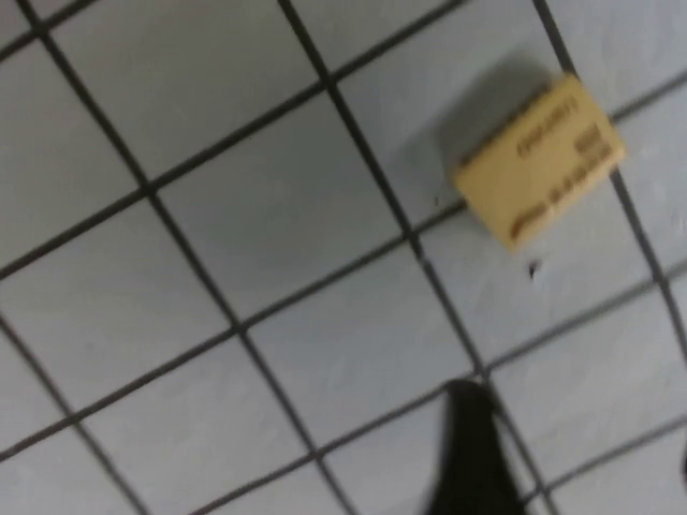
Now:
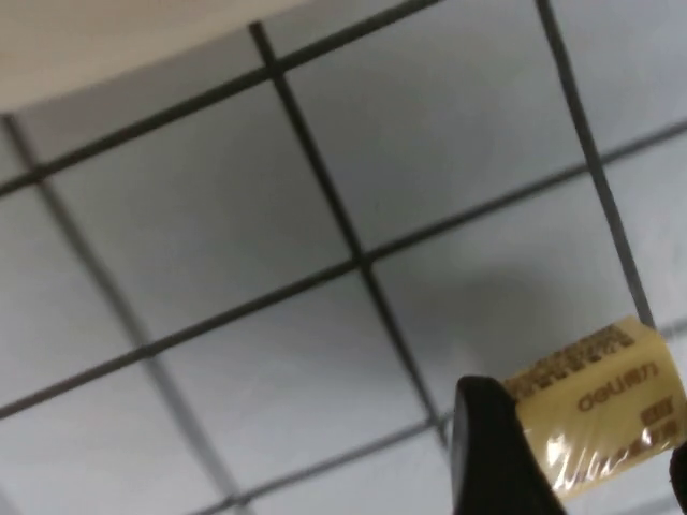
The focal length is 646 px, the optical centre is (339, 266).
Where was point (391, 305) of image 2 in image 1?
[359, 120]
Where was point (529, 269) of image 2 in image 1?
[477, 72]
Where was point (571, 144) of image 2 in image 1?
out of view
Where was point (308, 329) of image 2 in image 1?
[289, 152]
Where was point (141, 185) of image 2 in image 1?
[124, 29]
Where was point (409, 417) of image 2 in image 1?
[387, 224]
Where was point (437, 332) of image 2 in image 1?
[402, 141]
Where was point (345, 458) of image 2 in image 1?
[335, 268]
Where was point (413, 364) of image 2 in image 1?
[385, 174]
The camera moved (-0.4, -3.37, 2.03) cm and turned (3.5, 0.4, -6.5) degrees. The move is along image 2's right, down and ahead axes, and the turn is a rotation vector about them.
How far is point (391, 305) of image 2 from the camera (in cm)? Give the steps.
Same point in image 1: (359, 120)
Lens distortion: small
With the camera's turn undone = (359, 120) rotated by (-3.5, -0.4, 6.5) degrees = (368, 164)
Parallax in y = 164 - 305 = -141 px
Pixels from centre = 164 - 266 = -102 px
Depth = (focal length · move down - pixels from centre · move ahead) / parallax = (646 · (-3.37) - (-102) · 2.03) / (-141) = (-2177.02 - (-207.06)) / (-141) = -1969.96 / (-141) = 14.0 cm
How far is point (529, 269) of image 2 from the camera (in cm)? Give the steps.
Same point in image 1: (477, 72)
Lens distortion: small
With the camera's turn undone = (477, 72) rotated by (-3.5, -0.4, 6.5) degrees = (489, 131)
Parallax in y = 131 - 269 = -138 px
Pixels from centre = 131 - 266 = -135 px
Depth = (focal length · move down - pixels from centre · move ahead) / parallax = (646 · (-3.37) - (-135) · 2.03) / (-138) = (-2177.02 - (-274.05)) / (-138) = -1902.97 / (-138) = 13.8 cm
